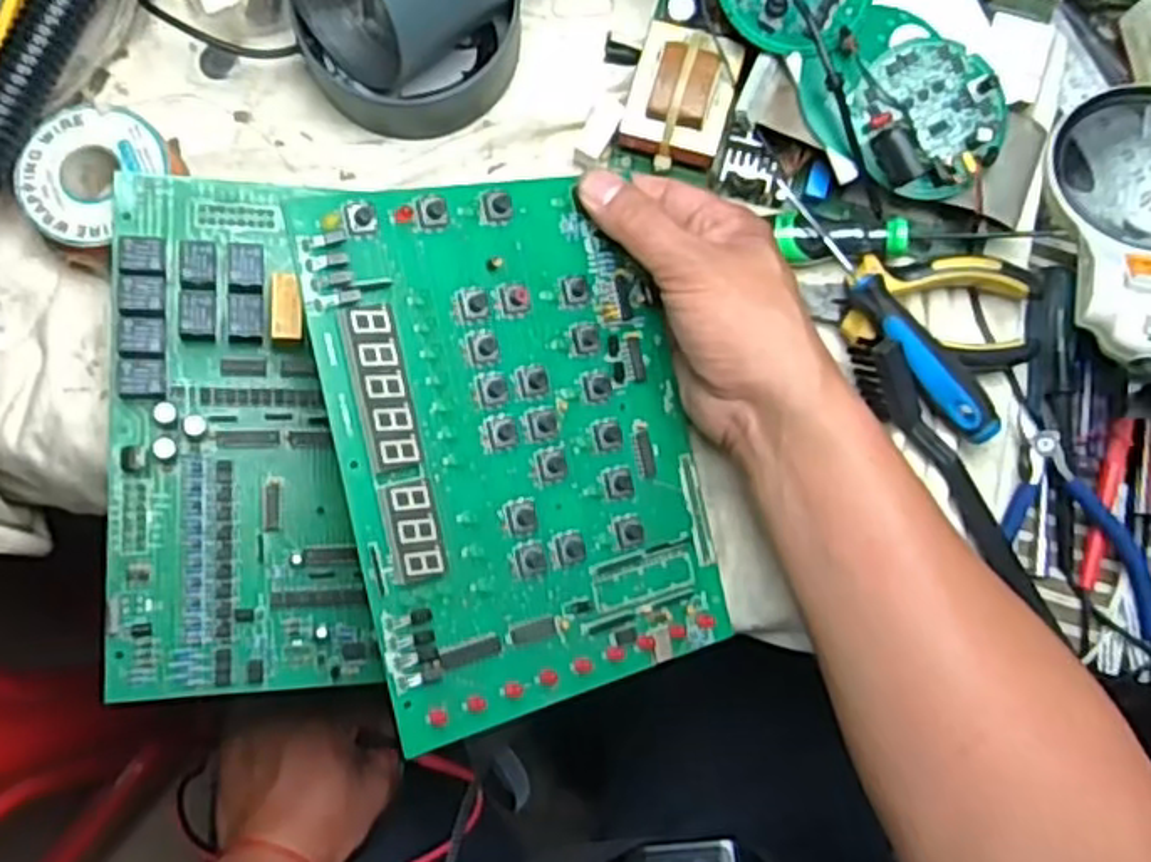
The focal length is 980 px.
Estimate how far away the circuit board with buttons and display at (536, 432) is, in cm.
40.8
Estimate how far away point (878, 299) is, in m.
0.45
